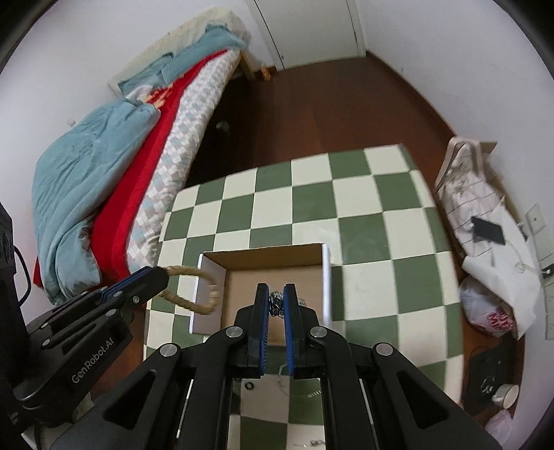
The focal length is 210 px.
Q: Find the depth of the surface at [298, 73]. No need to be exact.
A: 153 centimetres
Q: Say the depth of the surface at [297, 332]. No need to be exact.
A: 8 centimetres
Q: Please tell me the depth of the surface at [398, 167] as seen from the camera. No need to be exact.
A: 33 centimetres
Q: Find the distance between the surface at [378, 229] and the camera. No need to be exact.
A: 30 centimetres
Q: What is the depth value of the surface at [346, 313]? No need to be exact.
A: 26 centimetres
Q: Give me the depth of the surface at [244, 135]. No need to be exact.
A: 126 centimetres
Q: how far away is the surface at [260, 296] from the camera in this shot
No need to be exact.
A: 11 centimetres
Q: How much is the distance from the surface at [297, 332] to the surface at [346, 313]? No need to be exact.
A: 22 centimetres
